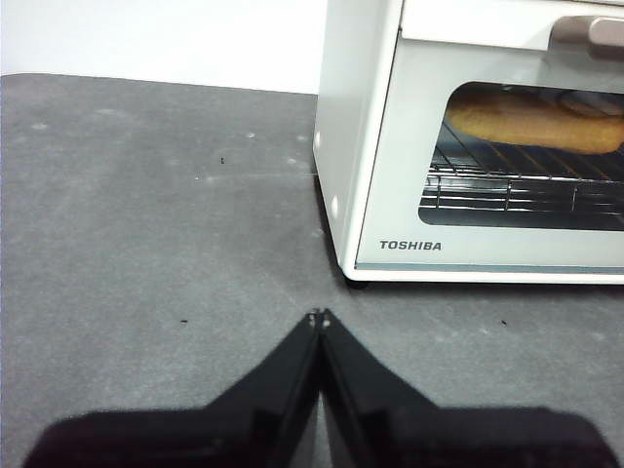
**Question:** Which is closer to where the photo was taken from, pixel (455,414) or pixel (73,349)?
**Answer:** pixel (455,414)

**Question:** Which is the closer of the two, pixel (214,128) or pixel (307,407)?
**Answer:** pixel (307,407)

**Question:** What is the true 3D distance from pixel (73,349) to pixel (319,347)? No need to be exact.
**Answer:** 20 cm

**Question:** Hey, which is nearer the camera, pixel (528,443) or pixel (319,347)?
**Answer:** pixel (528,443)

